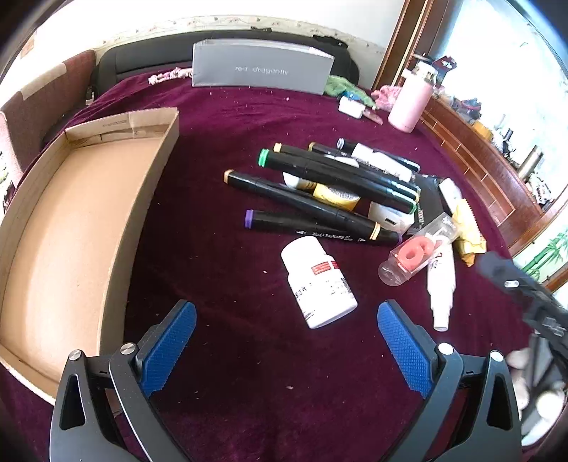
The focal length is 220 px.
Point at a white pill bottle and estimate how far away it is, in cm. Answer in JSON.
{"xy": [318, 283], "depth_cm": 12.4}
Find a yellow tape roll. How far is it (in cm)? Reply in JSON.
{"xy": [336, 195], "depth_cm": 17.0}
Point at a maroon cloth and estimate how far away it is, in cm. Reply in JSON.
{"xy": [227, 270], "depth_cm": 14.8}
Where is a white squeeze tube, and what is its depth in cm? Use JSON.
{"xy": [441, 284], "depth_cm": 15.3}
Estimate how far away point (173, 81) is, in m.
0.335
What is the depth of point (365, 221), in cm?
16.0
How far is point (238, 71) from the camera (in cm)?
32.0
